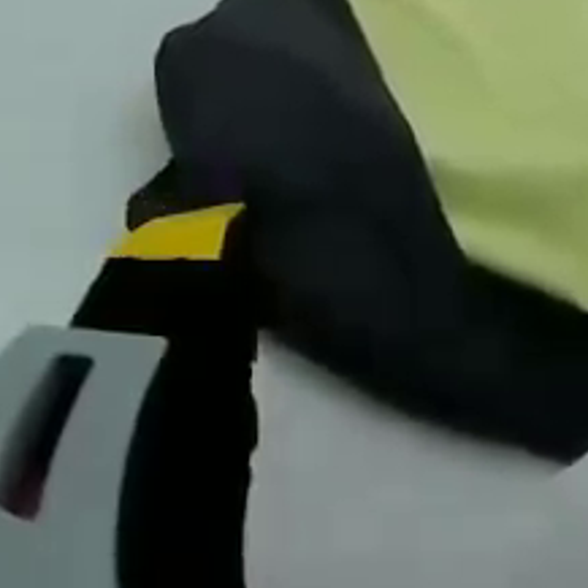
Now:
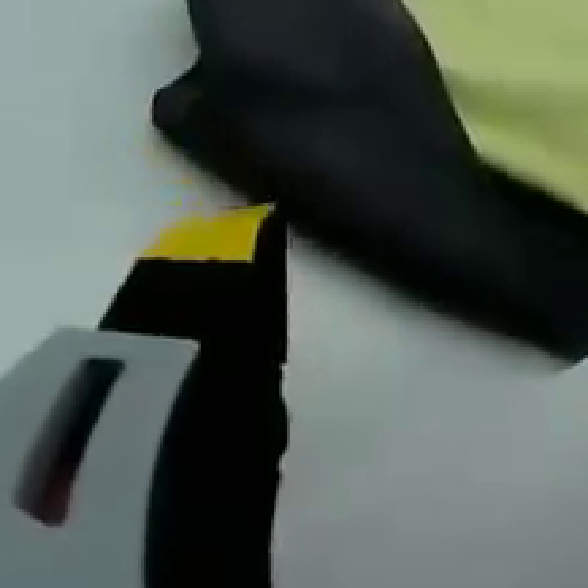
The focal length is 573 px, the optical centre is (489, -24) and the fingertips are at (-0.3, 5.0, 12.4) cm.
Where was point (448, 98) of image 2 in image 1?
[433, 192]
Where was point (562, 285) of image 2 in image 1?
[555, 390]
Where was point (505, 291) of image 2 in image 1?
[494, 399]
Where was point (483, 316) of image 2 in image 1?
[472, 423]
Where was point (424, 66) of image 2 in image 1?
[407, 156]
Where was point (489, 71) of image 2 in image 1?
[477, 157]
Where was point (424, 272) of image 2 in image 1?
[410, 384]
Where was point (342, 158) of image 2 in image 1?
[322, 269]
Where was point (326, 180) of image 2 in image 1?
[307, 291]
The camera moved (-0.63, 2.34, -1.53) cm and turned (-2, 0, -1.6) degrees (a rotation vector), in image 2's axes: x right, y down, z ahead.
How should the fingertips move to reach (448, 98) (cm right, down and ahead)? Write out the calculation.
In image 1: (433, 192)
Lens distortion: too large to triangulate
Depth ≈ 21.2 cm
Right of the camera = (x - centre x) × depth / focal length = (448 - 489) × 21.2 / 573 = -1.5 cm
Down from the camera = (y - centre y) × depth / focal length = (98 - (-24)) × 21.2 / 573 = 4.5 cm
Offset = (right, down, depth) - fingertips = (-1.5, 4.5, 21.2) - (-0.3, 5.0, 12.4) = (-1.2, -0.5, 8.8) cm
Would closing now pinch that exact spot? no
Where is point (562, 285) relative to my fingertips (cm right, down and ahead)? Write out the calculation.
In image 1: (555, 390)
Lens distortion: too large to triangulate
Depth ≈ 16.0 cm
Right of the camera ≈ 2.3 cm
Down from the camera ≈ 9.7 cm
Offset = (right, down, depth) - fingertips = (2.3, 9.7, 16.0) - (-0.3, 5.0, 12.4) = (2.6, 4.7, 3.6) cm
Would closing now pinch that exact spot? no
